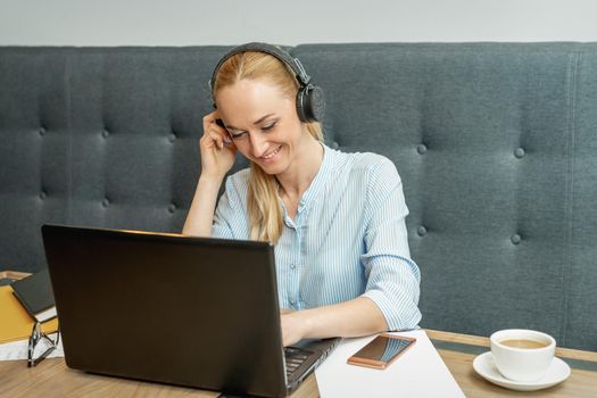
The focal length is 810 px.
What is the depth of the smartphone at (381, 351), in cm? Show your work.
Edge pixels: (347, 362), (415, 339)
Actual span across the line of sight ≈ 10.8 cm
Span in the image = √((415 - 347)² + (362 - 339)²) = 72 px
Depth = focal length · actual span / span in the image = 810 · 10.8 / 72 = 121.5 cm
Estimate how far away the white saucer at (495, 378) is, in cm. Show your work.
Edge pixels: (472, 367), (570, 375)
Actual span across the line of sight ≈ 13.6 cm
Span in the image = √((570 - 472)² + (375 - 367)²) = 98 px
Depth = focal length · actual span / span in the image = 810 · 13.6 / 98 = 112.4 cm
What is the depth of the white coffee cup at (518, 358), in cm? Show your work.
Edge pixels: (490, 349), (555, 349)
Actual span across the line of sight ≈ 8.9 cm
Span in the image = 555 - 490 = 65 px
Depth = focal length · actual span / span in the image = 810 · 8.9 / 65 = 110.9 cm
